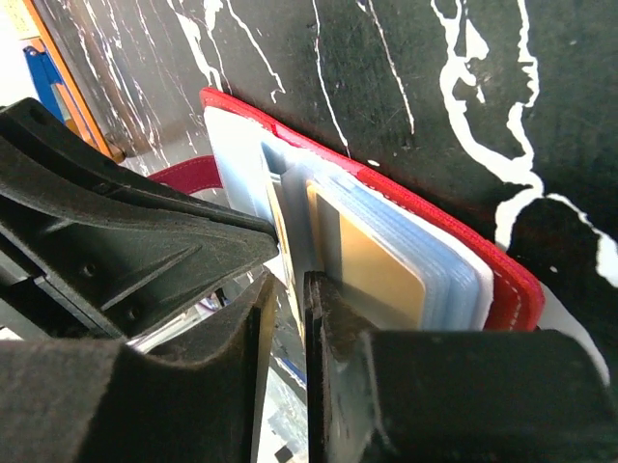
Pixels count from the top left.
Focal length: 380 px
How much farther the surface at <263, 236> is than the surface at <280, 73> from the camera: 49 mm.
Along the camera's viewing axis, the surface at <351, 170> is 113 mm out.
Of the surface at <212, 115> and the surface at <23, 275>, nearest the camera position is the surface at <23, 275>.
